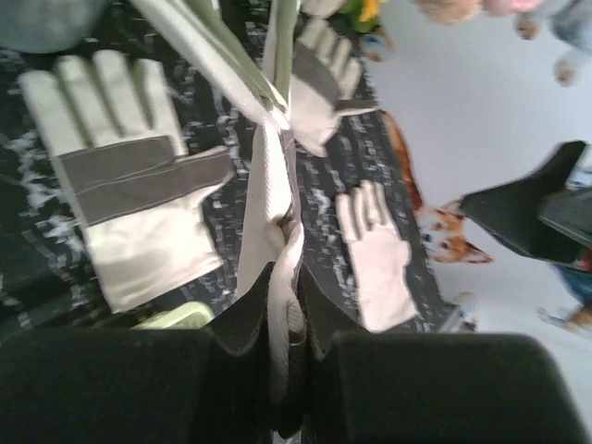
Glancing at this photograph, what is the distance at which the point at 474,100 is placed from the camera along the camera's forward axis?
67.7cm

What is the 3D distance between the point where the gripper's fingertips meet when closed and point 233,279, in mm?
308

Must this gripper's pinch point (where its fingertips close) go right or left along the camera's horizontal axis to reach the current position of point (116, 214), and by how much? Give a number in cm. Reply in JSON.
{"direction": "left", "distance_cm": 16.9}

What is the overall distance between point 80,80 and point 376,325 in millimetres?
529

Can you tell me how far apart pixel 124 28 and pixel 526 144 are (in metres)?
0.663

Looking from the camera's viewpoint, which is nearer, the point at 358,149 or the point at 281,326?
the point at 281,326

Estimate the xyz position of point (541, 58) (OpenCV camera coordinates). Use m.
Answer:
(0.417, -0.275, 0.591)

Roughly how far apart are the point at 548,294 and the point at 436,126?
39.7 cm

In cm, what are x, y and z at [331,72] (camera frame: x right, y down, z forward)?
(7.3, -26.0, 61.6)

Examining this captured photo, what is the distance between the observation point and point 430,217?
81.3 centimetres

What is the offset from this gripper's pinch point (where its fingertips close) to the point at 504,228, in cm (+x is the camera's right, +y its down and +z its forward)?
(16.6, -1.6, 12.6)

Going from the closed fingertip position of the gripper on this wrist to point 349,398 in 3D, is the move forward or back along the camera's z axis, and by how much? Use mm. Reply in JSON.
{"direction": "back", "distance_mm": 118}

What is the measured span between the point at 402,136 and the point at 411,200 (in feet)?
0.492

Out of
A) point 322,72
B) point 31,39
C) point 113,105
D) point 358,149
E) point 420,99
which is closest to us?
point 31,39

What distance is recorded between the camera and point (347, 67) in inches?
25.81

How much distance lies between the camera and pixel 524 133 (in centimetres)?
64.2

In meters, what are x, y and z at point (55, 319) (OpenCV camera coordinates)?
(-0.208, 0.084, 0.319)

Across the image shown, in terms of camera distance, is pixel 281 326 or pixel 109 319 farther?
pixel 109 319

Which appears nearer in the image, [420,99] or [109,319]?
[109,319]

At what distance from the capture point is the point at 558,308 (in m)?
0.693

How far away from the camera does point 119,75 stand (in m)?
0.380

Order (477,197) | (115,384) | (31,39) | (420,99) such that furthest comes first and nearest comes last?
(420,99) → (31,39) → (477,197) → (115,384)

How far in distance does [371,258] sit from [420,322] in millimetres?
200

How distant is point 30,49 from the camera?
0.332 metres

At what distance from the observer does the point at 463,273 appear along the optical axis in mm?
802

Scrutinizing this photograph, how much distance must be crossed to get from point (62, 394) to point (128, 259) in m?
0.352

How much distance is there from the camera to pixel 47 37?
0.329 m
